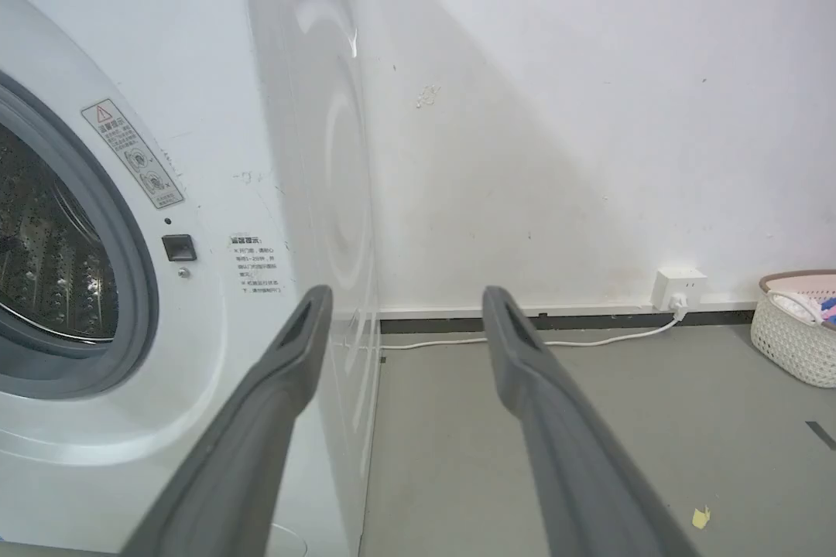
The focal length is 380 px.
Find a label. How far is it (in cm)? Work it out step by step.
Location: (258, 257)
Edge pixels: (237, 265), (281, 262)
Size in pixels = sqrt((281 - 237)^2 + (265 - 262)^2) = 44 px
Physical size: about 3.4 cm
Depth = focal length * physical size / size in pixels = 380 * 3.4 / 44 = 29.4 cm
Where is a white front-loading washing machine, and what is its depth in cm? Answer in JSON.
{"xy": [135, 130], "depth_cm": 26.2}
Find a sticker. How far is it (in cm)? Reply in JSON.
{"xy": [104, 114], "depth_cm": 25.8}
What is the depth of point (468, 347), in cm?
90.3
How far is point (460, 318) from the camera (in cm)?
92.3
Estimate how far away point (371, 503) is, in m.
0.592
